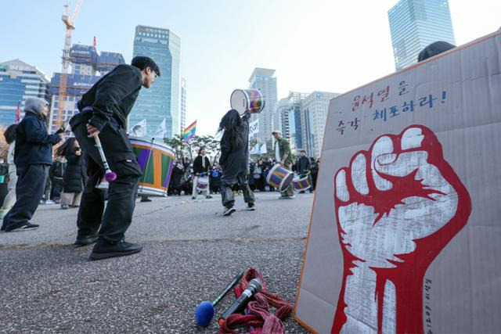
the black sneaker at <113, 249> to the drumstick at <105, 162> straight line (m)	0.6
sensor-to-person holding drumstick at <118, 155> distance (m)	1.9
the black sneaker at <113, 249> farther than the spot at pixel <409, 116> by (m)	0.9
extra depth of the colorful drum shell at <153, 166> over the spot at pixel <328, 199> (m)	1.3
depth offset the drumstick at <105, 162> relative to the spot at pixel <450, 274> (m)	1.0
point-to-point distance the person holding drumstick at <118, 155>–the spot at pixel <328, 199> (m)	1.4
the spot at pixel <368, 118> to the colorful drum shell at <153, 166> straight line (m)	1.9
viewer distance to the spot at pixel <368, 118> (m)	1.1
